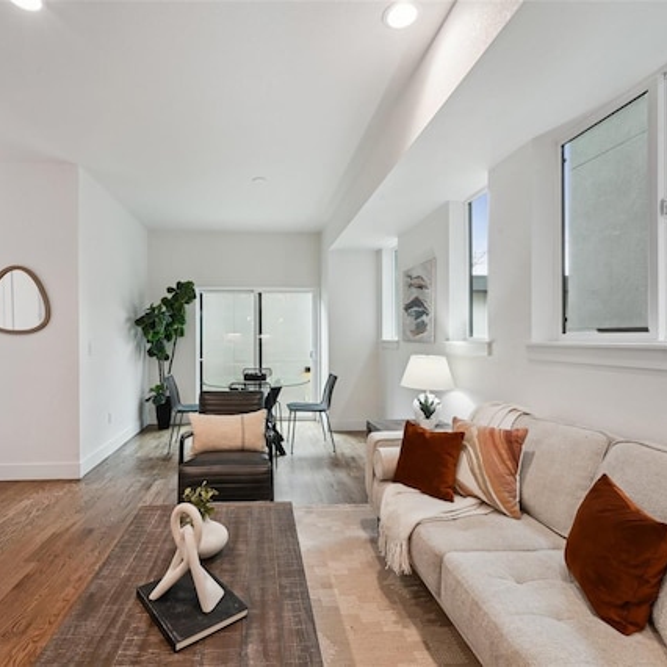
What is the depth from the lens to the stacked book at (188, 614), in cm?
126.3
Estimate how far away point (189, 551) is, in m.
1.316
